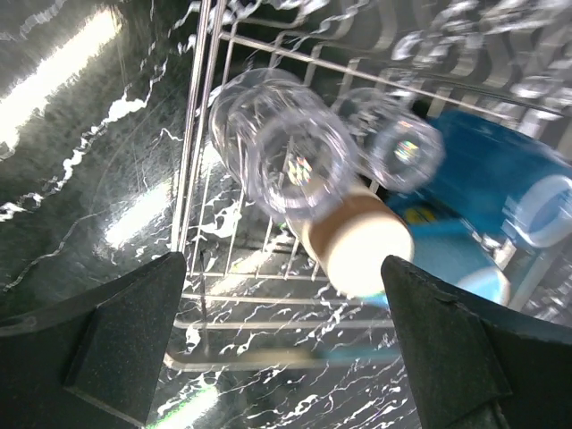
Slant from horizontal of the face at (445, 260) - 76°
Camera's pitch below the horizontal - 59°
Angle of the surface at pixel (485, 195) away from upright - 16°
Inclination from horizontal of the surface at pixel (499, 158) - 82°
